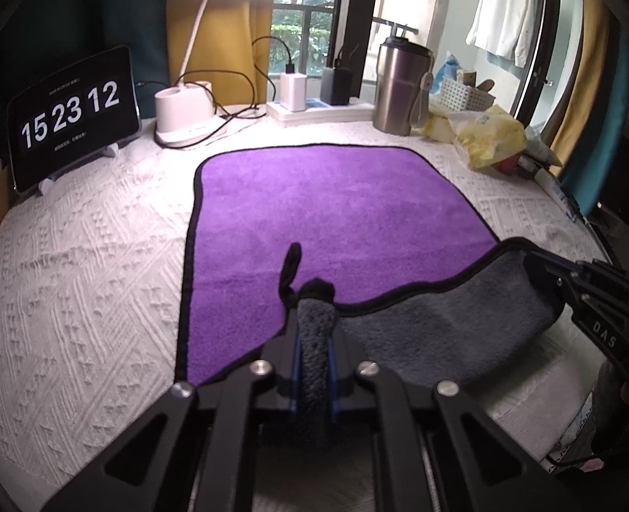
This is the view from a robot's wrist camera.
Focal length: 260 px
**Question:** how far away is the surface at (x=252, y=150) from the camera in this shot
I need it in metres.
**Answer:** About 0.285 m

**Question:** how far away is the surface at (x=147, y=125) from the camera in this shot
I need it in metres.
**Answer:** About 0.339 m

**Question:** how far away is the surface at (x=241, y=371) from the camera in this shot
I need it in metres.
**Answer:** About 0.076 m

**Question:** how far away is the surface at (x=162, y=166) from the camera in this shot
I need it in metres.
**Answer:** About 0.255 m

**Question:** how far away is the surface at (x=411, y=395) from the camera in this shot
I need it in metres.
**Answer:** About 0.070 m

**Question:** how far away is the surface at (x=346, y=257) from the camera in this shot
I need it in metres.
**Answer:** About 0.189 m

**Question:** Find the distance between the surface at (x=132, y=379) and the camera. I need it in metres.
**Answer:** About 0.112 m

